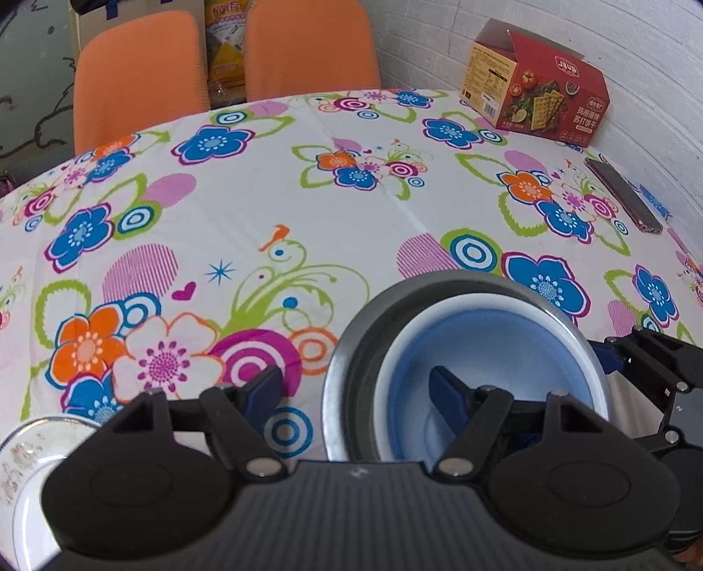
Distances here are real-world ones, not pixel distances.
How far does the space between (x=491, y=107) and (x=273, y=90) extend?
553 mm

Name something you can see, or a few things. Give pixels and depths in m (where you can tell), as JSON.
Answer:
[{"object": "phone", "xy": [621, 194], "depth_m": 0.347}, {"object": "red cracker box", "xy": [535, 88], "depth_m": 0.345}, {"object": "larger steel bowl", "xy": [355, 351], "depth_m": 0.129}, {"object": "white plate", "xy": [25, 460]}]

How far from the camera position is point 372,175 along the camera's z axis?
0.919ft

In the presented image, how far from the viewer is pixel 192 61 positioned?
1.717 feet

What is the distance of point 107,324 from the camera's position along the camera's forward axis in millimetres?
162

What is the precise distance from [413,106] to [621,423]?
439 mm

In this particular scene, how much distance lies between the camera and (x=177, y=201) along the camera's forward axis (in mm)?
234

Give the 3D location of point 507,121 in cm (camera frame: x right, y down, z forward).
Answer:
(20.7, -24.4, 38.9)

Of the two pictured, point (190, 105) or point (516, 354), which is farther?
point (190, 105)

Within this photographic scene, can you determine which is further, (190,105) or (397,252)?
(190,105)

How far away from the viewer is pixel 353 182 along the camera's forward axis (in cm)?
27.0

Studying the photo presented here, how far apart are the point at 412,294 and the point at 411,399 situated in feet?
0.15

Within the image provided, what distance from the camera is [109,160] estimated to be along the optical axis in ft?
0.87

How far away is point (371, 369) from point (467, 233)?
16.6cm

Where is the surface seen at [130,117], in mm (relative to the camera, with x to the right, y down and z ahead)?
(-546, -407, 539)

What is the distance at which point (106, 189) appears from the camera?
9.34 inches

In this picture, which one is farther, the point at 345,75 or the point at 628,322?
the point at 345,75

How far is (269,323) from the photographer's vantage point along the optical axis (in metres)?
0.18
